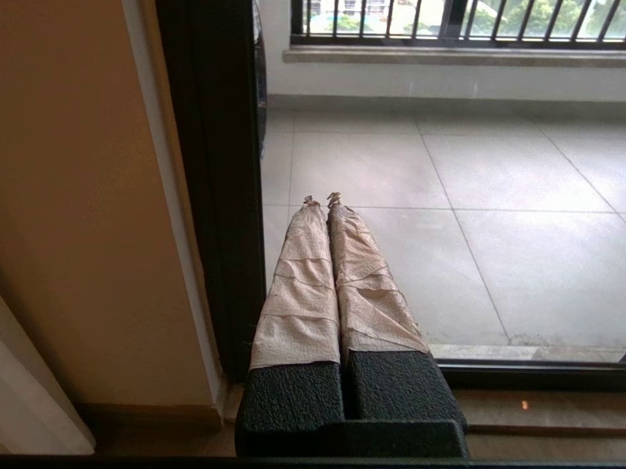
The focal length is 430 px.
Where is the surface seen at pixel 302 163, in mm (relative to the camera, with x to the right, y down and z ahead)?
(-50, -302, 1818)

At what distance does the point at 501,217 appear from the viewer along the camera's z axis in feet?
5.228

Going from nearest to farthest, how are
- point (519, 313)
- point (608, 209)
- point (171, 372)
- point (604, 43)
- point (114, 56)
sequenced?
point (114, 56) → point (171, 372) → point (519, 313) → point (608, 209) → point (604, 43)

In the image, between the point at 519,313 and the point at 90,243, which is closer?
the point at 90,243

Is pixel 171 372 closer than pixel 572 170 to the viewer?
Yes

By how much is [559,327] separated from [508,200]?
0.588 metres

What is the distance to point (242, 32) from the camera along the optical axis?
1.627 ft

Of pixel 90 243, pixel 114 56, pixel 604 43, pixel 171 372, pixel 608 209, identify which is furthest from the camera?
pixel 604 43

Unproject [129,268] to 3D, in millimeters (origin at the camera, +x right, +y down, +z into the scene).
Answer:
(-283, 52, 631)

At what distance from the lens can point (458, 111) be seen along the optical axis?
6.957 ft

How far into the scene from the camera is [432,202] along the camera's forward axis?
5.395ft

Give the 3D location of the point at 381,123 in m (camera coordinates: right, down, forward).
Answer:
(0.323, -0.530, 2.044)

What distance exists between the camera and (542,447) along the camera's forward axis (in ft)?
2.902

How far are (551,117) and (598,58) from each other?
1.153ft

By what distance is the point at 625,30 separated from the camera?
84.22 inches

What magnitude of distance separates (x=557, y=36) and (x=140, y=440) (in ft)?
8.117

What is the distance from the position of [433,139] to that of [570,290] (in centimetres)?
89.6

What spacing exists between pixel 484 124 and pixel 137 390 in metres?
1.888

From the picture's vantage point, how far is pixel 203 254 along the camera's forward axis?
0.736 metres

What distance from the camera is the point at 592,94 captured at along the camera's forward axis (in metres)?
2.213

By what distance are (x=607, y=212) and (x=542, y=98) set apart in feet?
2.808

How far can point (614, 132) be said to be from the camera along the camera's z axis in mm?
2042

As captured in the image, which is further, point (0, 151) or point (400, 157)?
point (400, 157)
